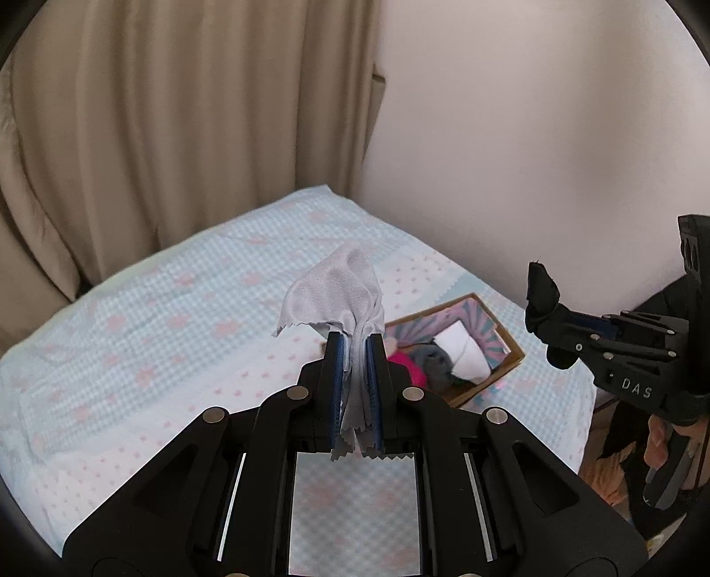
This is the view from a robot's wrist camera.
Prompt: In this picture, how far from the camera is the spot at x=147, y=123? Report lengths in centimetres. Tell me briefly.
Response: Approximately 42 cm.

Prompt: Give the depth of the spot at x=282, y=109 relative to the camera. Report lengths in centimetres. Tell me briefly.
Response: It's 66 cm away.

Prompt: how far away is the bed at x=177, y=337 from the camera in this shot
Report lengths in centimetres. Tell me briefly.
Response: Around 47 cm.

